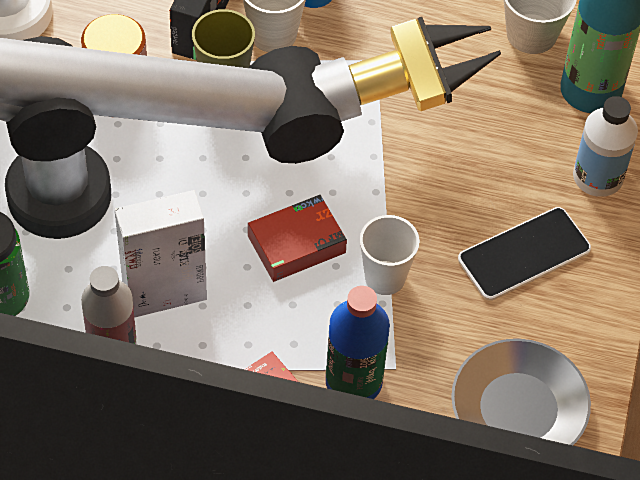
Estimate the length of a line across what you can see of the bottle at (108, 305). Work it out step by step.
Physical size: about 5.3 cm
Opposite edges: (82, 308), (132, 303)
Size in the image = sqrt((132 - 82)^2 + (308 - 303)^2) = 50 px
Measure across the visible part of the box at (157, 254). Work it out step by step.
Physical size: about 9.1 cm
Opposite edges: (120, 263), (204, 244)
Size in the image = sqrt((204 - 120)^2 + (263 - 244)^2) = 86 px
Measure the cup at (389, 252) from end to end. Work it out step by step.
Physical size: about 9.1 cm
Opposite edges: (389, 215), (389, 294)
Size in the image = 294 - 215 = 79 px
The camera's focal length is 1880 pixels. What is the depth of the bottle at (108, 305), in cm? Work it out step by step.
Distance from the camera = focal length * physical size / size in the image = 1880 * 5.3 / 50 = 199.3 cm
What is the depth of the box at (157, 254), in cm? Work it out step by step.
Distance from the camera = focal length * physical size / size in the image = 1880 * 9.1 / 86 = 198.9 cm
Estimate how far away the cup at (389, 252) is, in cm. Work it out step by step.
Distance from the camera = focal length * physical size / size in the image = 1880 * 9.1 / 79 = 216.6 cm
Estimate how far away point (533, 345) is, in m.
2.062
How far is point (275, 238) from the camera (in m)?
2.113
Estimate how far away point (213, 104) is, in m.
2.047
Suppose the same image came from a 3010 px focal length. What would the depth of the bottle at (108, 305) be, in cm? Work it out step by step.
Distance from the camera = focal length * physical size / size in the image = 3010 * 5.3 / 50 = 319.1 cm
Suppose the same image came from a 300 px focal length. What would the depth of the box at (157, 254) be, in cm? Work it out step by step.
Distance from the camera = focal length * physical size / size in the image = 300 * 9.1 / 86 = 31.7 cm
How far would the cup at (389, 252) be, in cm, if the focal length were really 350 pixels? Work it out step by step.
Distance from the camera = focal length * physical size / size in the image = 350 * 9.1 / 79 = 40.3 cm
